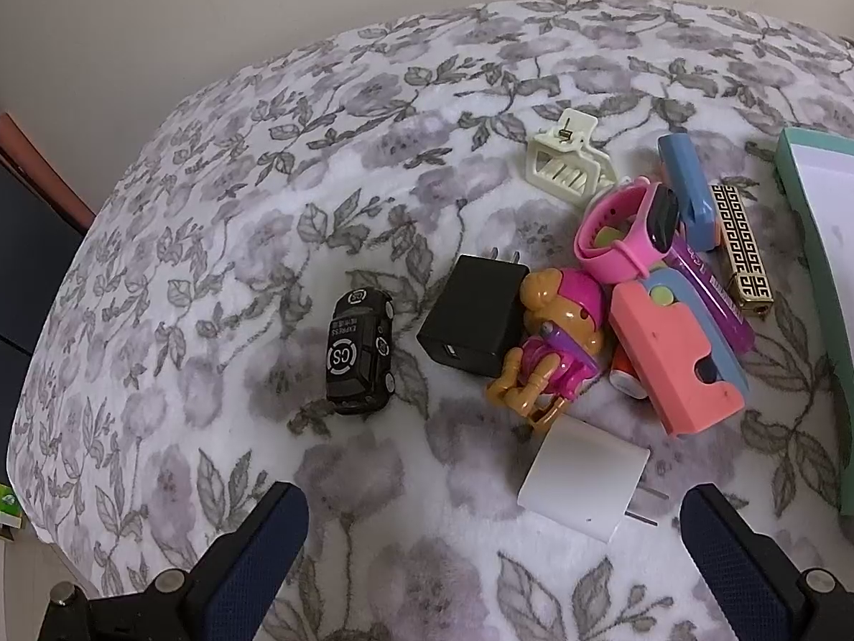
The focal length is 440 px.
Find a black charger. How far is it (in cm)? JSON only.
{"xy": [472, 315], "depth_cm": 20.2}
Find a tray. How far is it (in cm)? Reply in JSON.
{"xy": [819, 269], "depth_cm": 18.0}
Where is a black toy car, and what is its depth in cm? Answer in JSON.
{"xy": [359, 352], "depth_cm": 20.9}
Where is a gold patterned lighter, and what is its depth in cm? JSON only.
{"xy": [742, 245], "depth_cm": 20.1}
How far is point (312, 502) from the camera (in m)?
0.210
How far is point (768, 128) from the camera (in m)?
0.237
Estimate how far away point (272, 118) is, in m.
0.388
